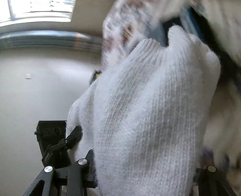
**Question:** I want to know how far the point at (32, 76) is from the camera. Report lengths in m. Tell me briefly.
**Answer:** Looks like 1.73m.

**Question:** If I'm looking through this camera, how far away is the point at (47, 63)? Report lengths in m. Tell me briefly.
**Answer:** It's roughly 1.89m from the lens.

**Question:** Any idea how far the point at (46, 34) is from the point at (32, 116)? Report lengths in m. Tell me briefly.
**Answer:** That's roughly 1.40m.

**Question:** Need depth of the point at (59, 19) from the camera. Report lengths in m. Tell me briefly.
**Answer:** Maybe 1.44m.

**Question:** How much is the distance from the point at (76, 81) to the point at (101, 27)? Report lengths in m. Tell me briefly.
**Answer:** Straight line: 1.01m.

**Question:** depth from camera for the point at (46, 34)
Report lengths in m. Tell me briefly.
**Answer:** About 1.53m.

